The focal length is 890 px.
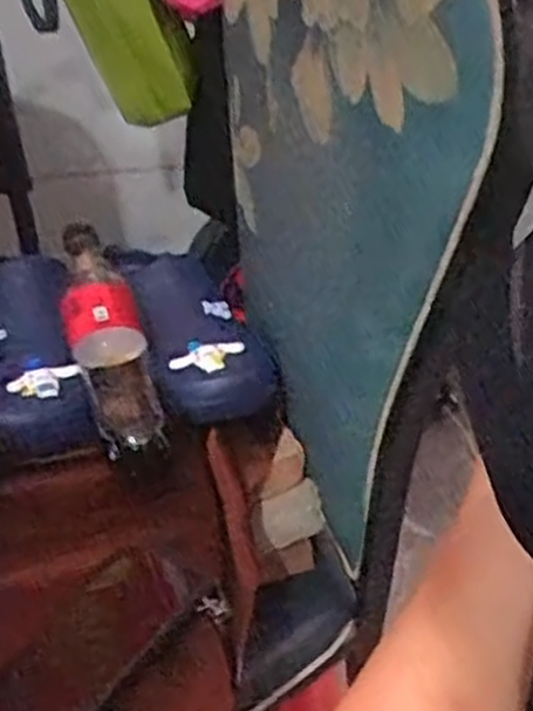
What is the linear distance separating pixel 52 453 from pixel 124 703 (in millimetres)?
261

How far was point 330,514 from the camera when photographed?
0.845 metres

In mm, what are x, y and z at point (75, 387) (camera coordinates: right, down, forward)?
(-162, 30, 796)

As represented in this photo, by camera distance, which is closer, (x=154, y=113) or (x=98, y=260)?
(x=98, y=260)

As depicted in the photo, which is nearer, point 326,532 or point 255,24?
point 255,24

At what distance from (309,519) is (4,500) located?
0.917 ft

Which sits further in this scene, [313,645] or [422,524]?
[313,645]

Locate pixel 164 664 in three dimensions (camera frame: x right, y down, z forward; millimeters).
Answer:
(-69, 208, 591)

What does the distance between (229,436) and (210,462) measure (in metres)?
0.028

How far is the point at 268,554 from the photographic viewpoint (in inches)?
32.31

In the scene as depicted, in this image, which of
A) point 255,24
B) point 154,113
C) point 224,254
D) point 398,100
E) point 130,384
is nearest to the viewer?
point 398,100

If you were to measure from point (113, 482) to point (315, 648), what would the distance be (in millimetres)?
258

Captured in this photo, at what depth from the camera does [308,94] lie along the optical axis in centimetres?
69.2

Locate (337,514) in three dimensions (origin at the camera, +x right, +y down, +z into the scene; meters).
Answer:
(0.069, 0.154, 0.845)

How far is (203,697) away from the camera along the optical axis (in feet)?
1.998

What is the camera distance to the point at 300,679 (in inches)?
32.36

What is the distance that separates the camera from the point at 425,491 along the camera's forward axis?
2.396 ft

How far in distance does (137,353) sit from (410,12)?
0.396m

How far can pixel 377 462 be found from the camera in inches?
28.93

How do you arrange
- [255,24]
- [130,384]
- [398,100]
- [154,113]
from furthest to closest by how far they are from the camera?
[154,113]
[130,384]
[255,24]
[398,100]

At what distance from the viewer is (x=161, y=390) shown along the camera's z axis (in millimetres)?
770

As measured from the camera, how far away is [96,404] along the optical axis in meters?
0.807

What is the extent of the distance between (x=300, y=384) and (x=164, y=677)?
1.009 ft
